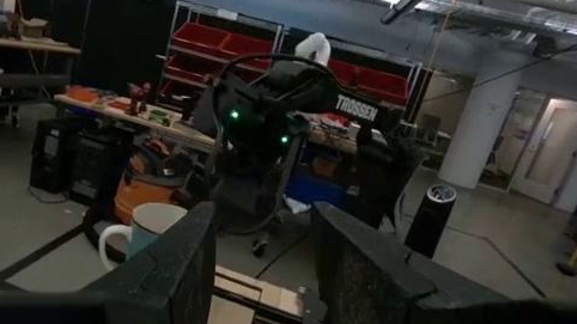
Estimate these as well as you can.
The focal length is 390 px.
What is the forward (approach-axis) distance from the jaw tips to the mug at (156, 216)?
About 0.365 meters
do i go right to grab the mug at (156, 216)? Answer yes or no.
No
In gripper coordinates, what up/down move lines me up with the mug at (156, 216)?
Down: 0.201 meters
